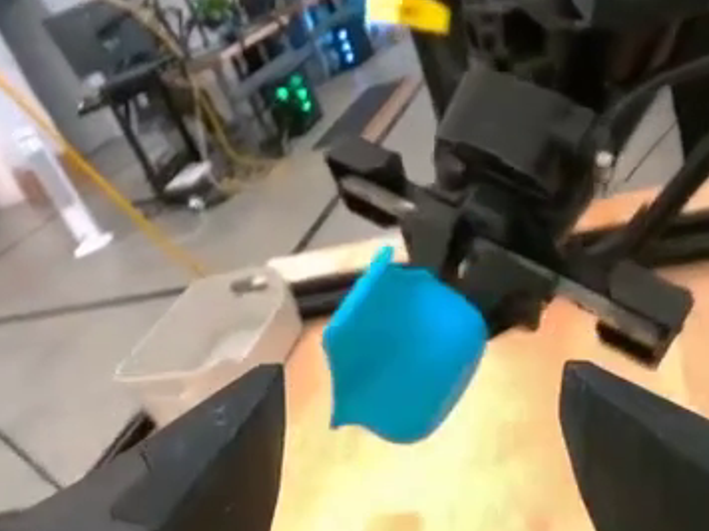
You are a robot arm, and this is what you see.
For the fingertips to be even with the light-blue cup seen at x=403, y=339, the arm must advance 11 cm.
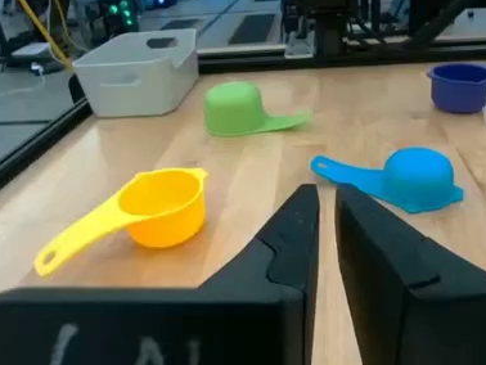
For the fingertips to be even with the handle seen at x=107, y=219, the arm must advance 18 cm.
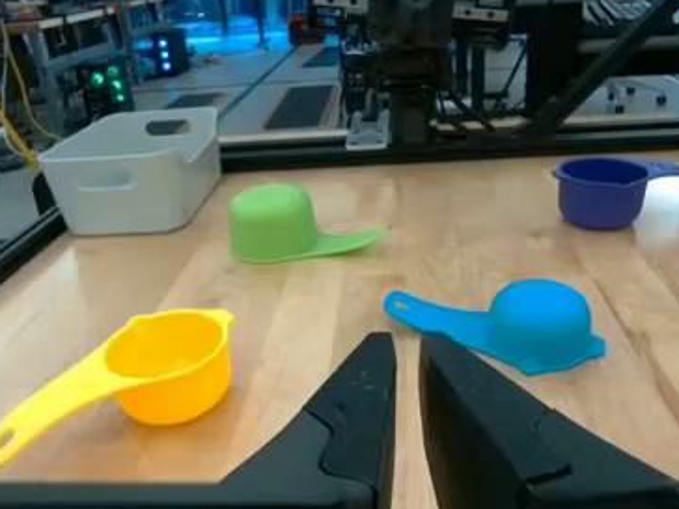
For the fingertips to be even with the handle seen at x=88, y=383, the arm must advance 18 cm.
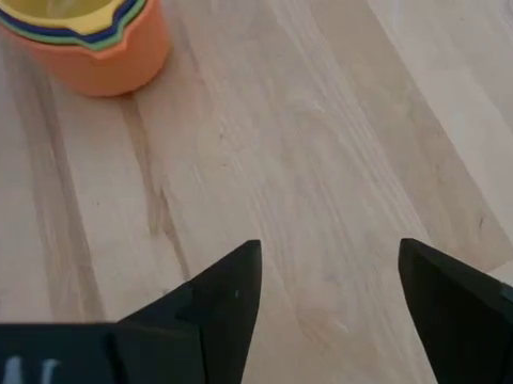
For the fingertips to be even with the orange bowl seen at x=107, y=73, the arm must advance 10 cm.
